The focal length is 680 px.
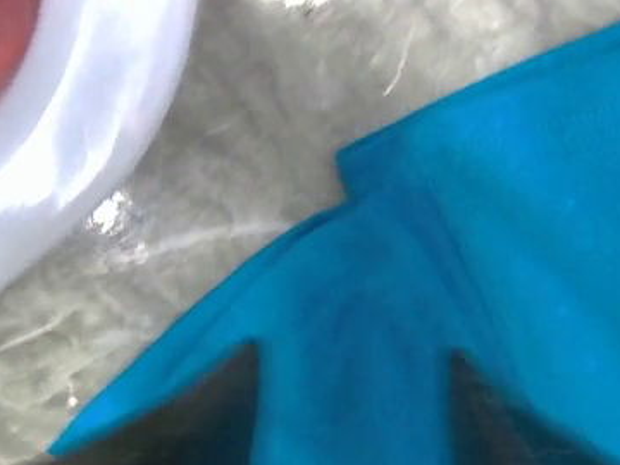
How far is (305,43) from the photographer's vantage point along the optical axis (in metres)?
0.17

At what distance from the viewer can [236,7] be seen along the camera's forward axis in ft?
0.55

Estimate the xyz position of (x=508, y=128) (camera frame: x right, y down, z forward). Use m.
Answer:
(0.052, -0.027, 0.175)

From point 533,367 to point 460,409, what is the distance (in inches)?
3.56

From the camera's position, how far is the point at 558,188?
17.8 cm

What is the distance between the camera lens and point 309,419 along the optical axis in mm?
195

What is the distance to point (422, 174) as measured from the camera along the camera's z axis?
0.18m

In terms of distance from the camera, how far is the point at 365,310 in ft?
0.61

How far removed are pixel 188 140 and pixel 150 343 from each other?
0.06 metres

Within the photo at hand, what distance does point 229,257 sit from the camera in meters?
0.18

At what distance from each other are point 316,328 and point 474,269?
0.154 feet

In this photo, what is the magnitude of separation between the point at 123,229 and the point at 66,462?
100 millimetres

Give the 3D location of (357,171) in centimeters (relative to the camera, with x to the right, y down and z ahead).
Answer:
(1.3, -1.6, 17.7)

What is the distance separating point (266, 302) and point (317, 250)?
2.0cm

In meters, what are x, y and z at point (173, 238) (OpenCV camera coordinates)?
(-0.035, 0.002, 0.181)

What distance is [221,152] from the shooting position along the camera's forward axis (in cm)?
17.6

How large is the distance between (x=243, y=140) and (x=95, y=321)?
0.207ft

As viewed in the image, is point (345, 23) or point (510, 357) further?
point (510, 357)

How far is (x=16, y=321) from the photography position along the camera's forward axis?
185 millimetres
